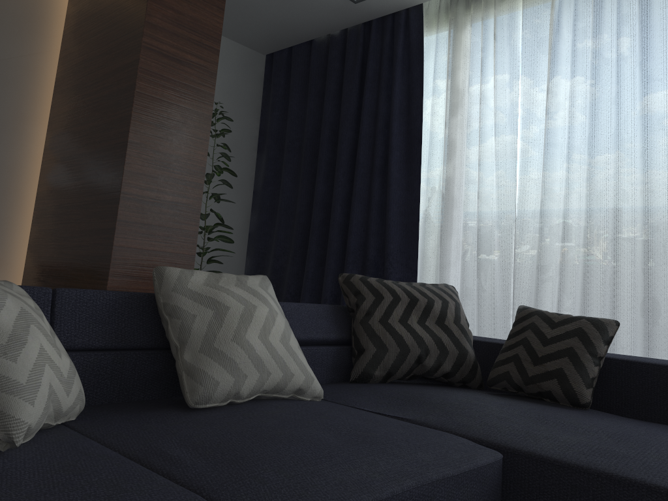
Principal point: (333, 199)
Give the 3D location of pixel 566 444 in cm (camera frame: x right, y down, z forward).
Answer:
(60, 64, 149)

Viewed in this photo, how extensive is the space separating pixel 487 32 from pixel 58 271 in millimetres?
2784

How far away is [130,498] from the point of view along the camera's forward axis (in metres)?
0.92

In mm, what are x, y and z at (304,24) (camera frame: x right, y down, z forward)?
(-216, -1270, 4190)

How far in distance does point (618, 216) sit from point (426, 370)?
129cm

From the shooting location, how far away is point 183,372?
5.11 ft

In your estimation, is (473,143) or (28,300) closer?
(28,300)

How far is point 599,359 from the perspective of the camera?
82.3 inches

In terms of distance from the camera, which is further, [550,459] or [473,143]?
[473,143]

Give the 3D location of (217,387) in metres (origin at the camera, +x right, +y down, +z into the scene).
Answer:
(-0.31, 0.50, 1.55)

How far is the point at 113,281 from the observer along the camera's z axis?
2670 millimetres

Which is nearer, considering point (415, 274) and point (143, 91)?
point (143, 91)

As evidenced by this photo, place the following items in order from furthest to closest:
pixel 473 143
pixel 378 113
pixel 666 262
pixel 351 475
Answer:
pixel 378 113 > pixel 473 143 > pixel 666 262 > pixel 351 475

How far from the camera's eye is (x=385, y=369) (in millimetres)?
2241

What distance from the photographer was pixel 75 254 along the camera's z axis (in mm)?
2931

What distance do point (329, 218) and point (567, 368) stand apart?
226 centimetres

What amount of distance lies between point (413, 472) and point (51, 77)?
3.39m

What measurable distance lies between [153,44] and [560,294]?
7.90 feet

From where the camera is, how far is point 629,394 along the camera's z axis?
207cm

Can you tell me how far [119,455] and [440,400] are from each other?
108 centimetres

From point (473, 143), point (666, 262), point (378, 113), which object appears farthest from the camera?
point (378, 113)

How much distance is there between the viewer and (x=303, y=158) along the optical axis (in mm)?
4272

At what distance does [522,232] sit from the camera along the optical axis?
313cm
